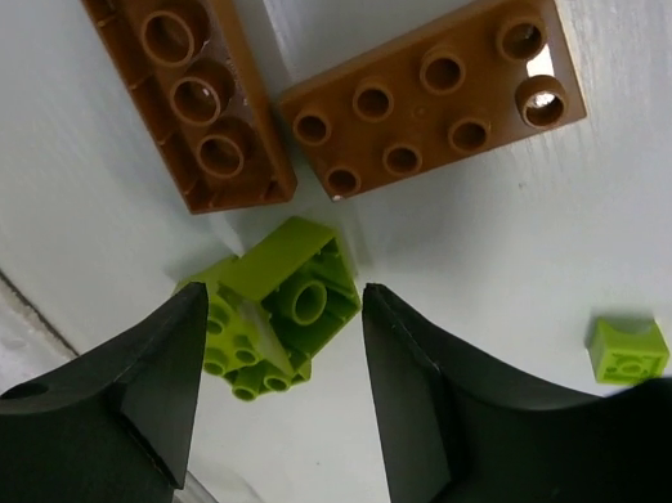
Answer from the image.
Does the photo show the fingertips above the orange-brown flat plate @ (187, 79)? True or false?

false

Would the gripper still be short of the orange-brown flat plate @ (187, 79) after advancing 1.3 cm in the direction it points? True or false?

true

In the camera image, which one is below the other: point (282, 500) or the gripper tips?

point (282, 500)

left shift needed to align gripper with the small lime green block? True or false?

false

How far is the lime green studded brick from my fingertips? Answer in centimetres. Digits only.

0.6

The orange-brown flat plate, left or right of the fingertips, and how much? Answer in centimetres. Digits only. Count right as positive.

-2.2

